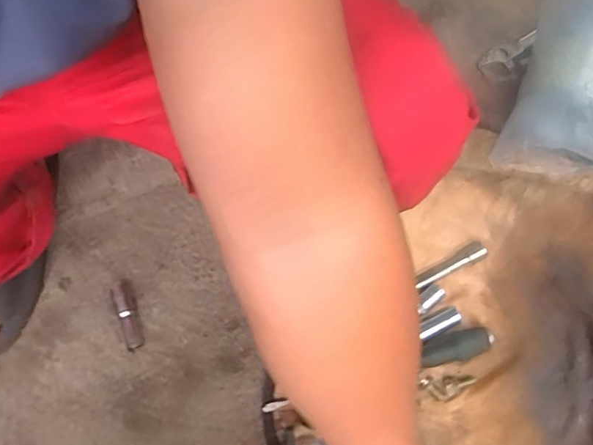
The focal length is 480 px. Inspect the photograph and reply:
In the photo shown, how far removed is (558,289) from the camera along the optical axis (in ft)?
1.766

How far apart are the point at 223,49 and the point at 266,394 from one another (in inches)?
18.34

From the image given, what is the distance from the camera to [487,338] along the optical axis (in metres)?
0.520

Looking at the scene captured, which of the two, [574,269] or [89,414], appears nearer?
[574,269]

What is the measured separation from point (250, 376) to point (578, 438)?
1.197 ft

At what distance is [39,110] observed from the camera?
1.368ft

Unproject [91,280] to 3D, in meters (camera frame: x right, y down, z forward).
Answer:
(-0.251, 0.069, 0.672)

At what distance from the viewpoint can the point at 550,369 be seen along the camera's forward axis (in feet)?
1.691

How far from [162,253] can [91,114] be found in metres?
0.258

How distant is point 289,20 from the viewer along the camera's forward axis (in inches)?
7.39

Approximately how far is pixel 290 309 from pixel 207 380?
0.393m

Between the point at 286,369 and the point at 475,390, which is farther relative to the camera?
the point at 475,390

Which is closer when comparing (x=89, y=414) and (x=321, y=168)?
(x=321, y=168)

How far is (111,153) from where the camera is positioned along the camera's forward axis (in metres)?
0.701

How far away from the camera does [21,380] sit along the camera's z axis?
0.635m

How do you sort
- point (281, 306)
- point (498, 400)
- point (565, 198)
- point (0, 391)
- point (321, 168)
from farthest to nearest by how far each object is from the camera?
point (0, 391)
point (565, 198)
point (498, 400)
point (281, 306)
point (321, 168)

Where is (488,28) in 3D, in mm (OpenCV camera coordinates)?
(329, -333, 752)

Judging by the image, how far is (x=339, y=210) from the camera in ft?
0.709

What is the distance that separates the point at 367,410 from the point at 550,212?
16.81 inches

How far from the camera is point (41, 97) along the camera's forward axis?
40.3 centimetres

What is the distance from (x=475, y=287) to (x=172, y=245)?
393mm

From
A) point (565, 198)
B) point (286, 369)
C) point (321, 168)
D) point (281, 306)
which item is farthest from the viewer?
point (565, 198)

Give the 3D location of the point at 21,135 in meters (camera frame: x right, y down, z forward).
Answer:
(-0.224, -0.075, 0.441)
